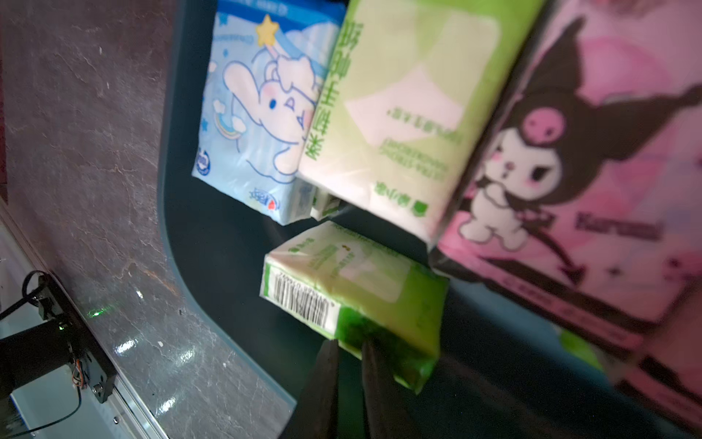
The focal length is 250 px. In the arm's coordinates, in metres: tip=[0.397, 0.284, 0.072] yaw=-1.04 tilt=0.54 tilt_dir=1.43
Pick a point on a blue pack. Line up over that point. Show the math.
Blue pack: at (274, 40)
Where the gripper would land: (349, 352)
Error right in the picture ~ -0.023 m
Error up in the picture ~ 0.105 m
Picture right, in the arm's axes = (cos(yaw), sin(yaw)) = (cos(-1.04), sin(-1.04)) = (0.506, -0.862)
Picture up, in the arm's axes = (-sin(yaw), cos(yaw)) = (0.862, 0.506)
Move = error right * picture right + error up * picture up = -0.023 * (0.506, -0.862) + 0.105 * (0.862, 0.506) = (0.079, 0.073) m
Target = tip + move = (0.397, 0.284) + (0.079, 0.073) = (0.476, 0.357) m
Distance to move = sqrt(0.079**2 + 0.073**2) = 0.108 m
Lined up to begin with (within 0.02 m)? 0.108 >= 0.02, so no
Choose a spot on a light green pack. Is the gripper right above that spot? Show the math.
Light green pack: at (349, 287)
Where the gripper would land: (349, 352)
Error right in the picture ~ -0.002 m
Error up in the picture ~ 0.023 m
Picture right, in the arm's axes = (cos(yaw), sin(yaw)) = (cos(-1.04), sin(-1.04)) = (0.506, -0.862)
Picture up, in the arm's axes = (-sin(yaw), cos(yaw)) = (0.862, 0.506)
Move = error right * picture right + error up * picture up = -0.002 * (0.506, -0.862) + 0.023 * (0.862, 0.506) = (0.019, 0.013) m
Target = tip + move = (0.397, 0.284) + (0.019, 0.013) = (0.416, 0.297) m
Distance to move = sqrt(0.019**2 + 0.013**2) = 0.023 m
Lined up (within 0.02 m)? 0.023 >= 0.02, so no
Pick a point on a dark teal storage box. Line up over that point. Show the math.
Dark teal storage box: at (503, 364)
Where the gripper would land: (349, 352)
Error right in the picture ~ 0.060 m
Error up in the picture ~ -0.021 m
Picture right, in the arm's axes = (cos(yaw), sin(yaw)) = (cos(-1.04), sin(-1.04)) = (0.506, -0.862)
Picture up, in the arm's axes = (-sin(yaw), cos(yaw)) = (0.862, 0.506)
Move = error right * picture right + error up * picture up = 0.060 * (0.506, -0.862) + (-0.021) * (0.862, 0.506) = (0.012, -0.062) m
Target = tip + move = (0.397, 0.284) + (0.012, -0.062) = (0.409, 0.222) m
Distance to move = sqrt(0.012**2 + (-0.062)**2) = 0.063 m
Lined up to begin with (within 0.02 m)? 0.063 >= 0.02, so no
